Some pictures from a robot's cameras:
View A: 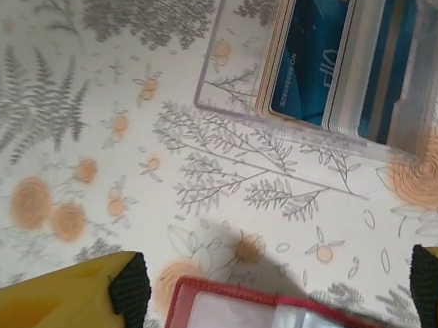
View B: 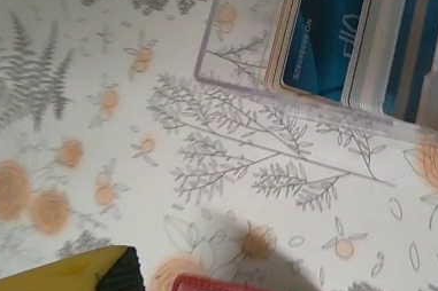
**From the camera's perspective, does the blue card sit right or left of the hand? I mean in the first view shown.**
Right

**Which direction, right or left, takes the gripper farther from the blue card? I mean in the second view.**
Left

